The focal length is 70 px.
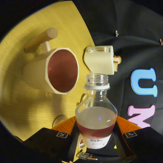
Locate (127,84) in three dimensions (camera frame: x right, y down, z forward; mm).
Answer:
(399, 29, 565)

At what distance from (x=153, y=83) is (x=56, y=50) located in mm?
789

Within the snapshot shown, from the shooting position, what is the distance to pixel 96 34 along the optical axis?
795 mm

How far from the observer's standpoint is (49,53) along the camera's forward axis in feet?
0.27

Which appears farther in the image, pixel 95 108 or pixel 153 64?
pixel 153 64

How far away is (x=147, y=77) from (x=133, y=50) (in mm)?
411

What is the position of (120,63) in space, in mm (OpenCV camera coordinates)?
(386, -215, 649)

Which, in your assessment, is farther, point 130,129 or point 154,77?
point 154,77

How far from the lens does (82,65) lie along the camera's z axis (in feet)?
1.28

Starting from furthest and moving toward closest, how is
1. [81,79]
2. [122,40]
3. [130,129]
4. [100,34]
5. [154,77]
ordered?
[100,34], [122,40], [154,77], [81,79], [130,129]

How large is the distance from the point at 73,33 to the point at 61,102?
0.36 metres

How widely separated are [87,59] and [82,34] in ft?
0.70

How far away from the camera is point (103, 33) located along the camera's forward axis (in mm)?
760

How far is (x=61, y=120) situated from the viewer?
0.21m

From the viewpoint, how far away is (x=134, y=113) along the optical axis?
0.45 m

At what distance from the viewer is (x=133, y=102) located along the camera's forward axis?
49.2 centimetres

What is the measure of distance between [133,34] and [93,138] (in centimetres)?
115.4

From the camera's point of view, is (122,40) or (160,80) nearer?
(160,80)

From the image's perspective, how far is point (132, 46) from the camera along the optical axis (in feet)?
2.13

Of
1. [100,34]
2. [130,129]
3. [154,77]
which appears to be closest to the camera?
[130,129]

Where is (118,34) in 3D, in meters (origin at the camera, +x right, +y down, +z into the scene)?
(0.438, -0.719, 0.698)

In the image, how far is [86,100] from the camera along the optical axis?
0.10 metres

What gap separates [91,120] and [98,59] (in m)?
0.33
